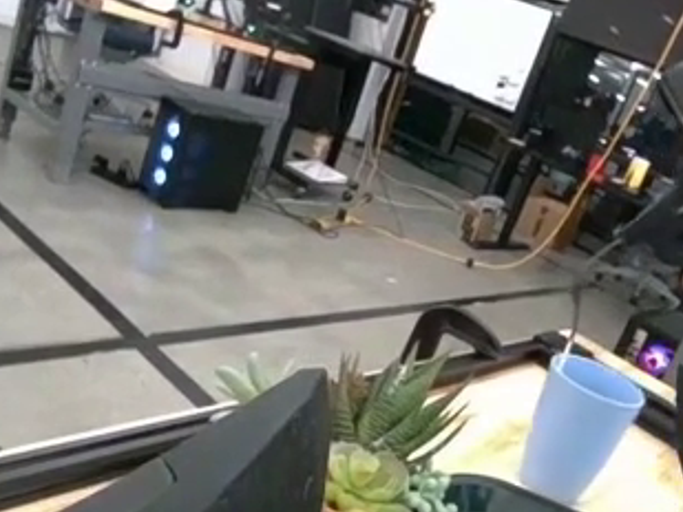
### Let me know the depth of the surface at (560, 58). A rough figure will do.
Somewhere near 420 centimetres.

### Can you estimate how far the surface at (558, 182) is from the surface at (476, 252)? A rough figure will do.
They're about 67 centimetres apart.

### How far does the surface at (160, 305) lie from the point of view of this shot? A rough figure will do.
Roughly 233 centimetres.

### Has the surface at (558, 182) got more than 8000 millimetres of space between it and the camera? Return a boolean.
False

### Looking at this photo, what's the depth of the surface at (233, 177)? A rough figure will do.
The surface at (233, 177) sits about 336 centimetres away.

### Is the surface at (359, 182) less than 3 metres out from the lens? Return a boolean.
False

